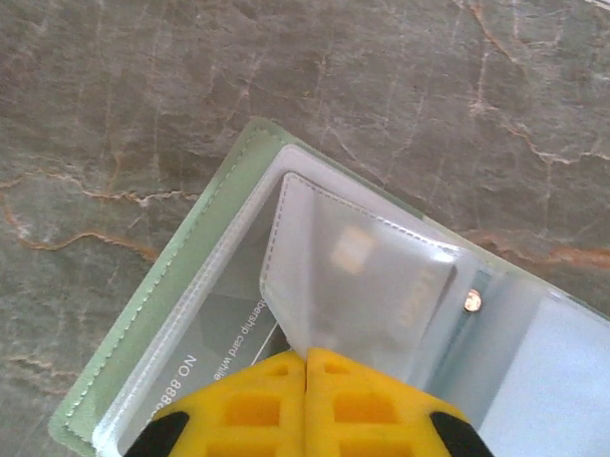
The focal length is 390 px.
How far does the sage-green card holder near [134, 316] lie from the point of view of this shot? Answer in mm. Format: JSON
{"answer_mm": 116}
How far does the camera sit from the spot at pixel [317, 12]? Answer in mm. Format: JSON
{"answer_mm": 131}
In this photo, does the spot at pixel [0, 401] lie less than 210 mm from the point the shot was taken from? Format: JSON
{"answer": true}
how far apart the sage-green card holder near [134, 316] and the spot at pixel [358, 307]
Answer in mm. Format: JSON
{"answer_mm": 66}
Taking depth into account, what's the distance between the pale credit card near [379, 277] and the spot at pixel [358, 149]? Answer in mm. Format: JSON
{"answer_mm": 41}
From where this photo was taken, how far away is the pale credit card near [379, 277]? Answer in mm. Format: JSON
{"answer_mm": 105}
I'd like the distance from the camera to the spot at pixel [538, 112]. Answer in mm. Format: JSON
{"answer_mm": 119}
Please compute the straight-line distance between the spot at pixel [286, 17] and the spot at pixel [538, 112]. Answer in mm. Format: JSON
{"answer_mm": 87}
